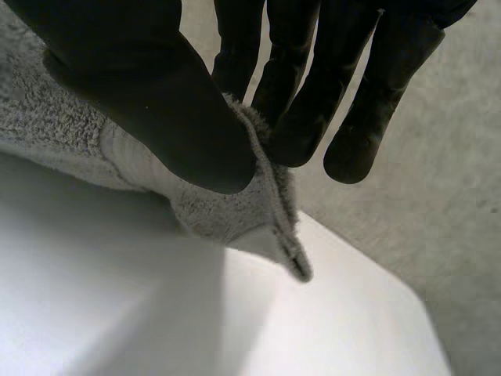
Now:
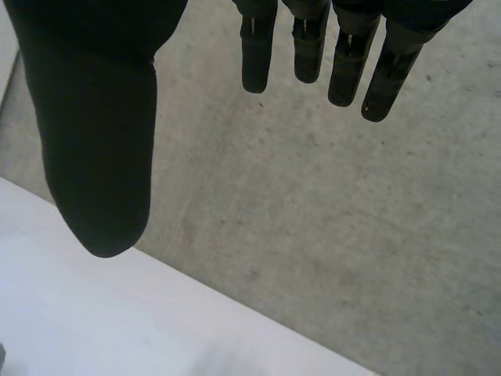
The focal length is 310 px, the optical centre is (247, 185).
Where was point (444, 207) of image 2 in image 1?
[492, 86]
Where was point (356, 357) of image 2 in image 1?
[350, 238]
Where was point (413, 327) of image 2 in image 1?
[418, 216]
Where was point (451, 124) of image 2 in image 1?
out of view
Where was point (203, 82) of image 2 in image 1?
out of view
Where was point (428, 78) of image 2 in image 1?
out of view
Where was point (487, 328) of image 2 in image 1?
[498, 227]
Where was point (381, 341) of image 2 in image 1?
[380, 225]
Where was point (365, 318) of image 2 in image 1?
[368, 200]
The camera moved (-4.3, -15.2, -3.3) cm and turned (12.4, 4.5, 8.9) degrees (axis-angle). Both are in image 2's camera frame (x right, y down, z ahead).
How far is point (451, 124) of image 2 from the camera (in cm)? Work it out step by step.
In image 1: out of view, so can't triangulate
Depth by eye ≈ 60.1 cm
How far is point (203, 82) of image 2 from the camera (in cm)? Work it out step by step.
In image 1: out of view, so can't triangulate
Depth by eye ≈ 69.9 cm
